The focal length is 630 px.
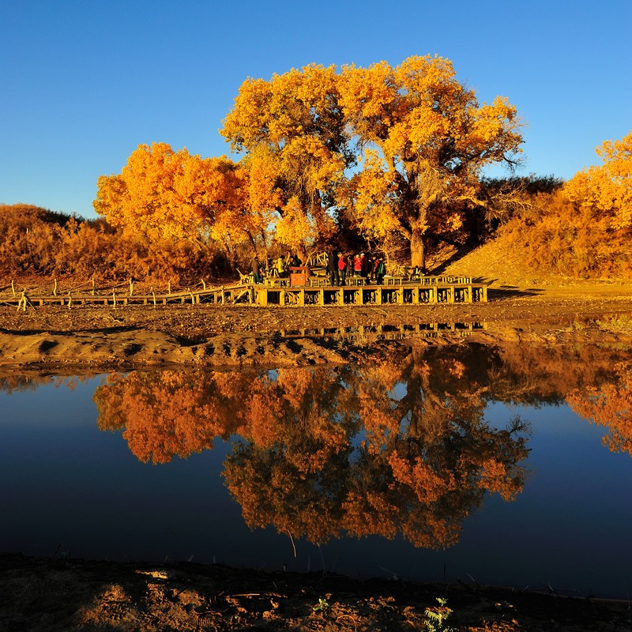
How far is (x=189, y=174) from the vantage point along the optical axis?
3506cm

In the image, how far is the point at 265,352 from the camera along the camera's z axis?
15.7 meters

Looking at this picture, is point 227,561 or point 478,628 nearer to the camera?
point 478,628

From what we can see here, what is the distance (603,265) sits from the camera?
3488 cm

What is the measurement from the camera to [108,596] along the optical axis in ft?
14.0

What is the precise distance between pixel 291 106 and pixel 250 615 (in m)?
34.0

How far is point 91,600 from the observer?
4234 millimetres

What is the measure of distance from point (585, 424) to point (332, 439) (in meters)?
3.89

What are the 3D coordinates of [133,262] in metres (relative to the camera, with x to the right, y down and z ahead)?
(-11.88, -3.46, 41.12)

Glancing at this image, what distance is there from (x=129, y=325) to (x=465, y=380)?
11714 millimetres

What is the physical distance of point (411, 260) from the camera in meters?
38.2

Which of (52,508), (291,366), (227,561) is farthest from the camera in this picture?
(291,366)

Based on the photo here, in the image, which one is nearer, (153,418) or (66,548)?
(66,548)

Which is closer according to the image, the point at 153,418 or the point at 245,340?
the point at 153,418

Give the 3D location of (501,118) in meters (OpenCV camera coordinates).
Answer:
(9.96, -10.64, 34.03)

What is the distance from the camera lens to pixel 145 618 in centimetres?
403

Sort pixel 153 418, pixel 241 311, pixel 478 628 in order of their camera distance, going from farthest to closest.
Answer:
pixel 241 311 → pixel 153 418 → pixel 478 628

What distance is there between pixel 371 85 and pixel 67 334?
74.6 feet

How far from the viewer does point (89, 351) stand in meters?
15.9

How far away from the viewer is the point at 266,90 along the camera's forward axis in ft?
117

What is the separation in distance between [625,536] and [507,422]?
3973 mm

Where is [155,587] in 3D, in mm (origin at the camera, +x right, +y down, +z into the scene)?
(-1121, 1892, 4414)

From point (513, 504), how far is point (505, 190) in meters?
37.6
